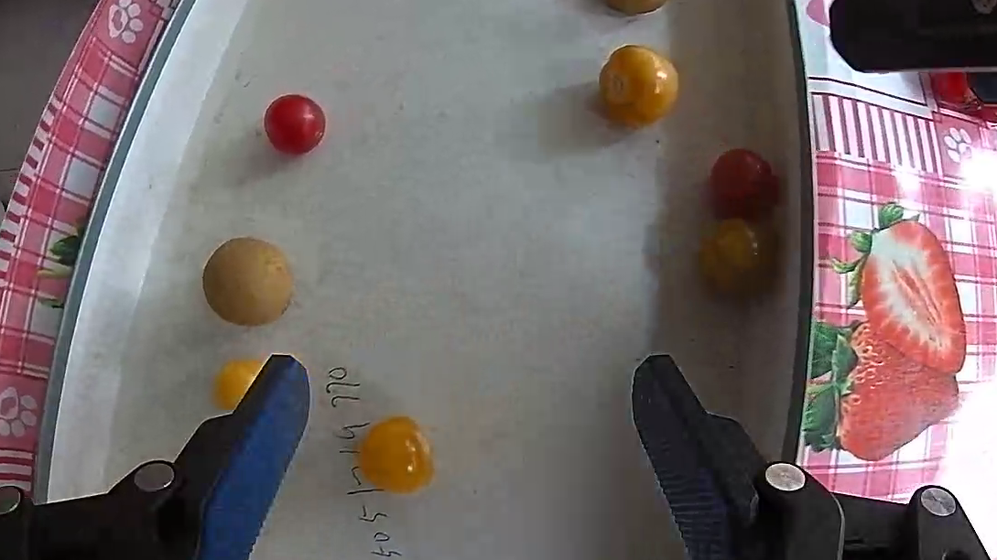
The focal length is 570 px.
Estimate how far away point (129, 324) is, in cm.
17.2
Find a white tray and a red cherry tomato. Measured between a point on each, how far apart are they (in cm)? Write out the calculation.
White tray: pixel (487, 248), depth ~ 16.8 cm
Red cherry tomato: pixel (293, 121), depth ~ 17.0 cm
Difference across the image ~ 7.2 cm
Depth difference = 17.0 - 16.8 = 0.2 cm
Straight-line distance = sqrt(difference across the image**2 + depth difference**2) = sqrt(7.2**2 + 0.2**2) = 7.2 cm
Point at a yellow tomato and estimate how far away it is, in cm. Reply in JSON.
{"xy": [639, 79], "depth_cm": 15.9}
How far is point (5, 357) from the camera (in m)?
0.138
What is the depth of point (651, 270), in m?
0.162
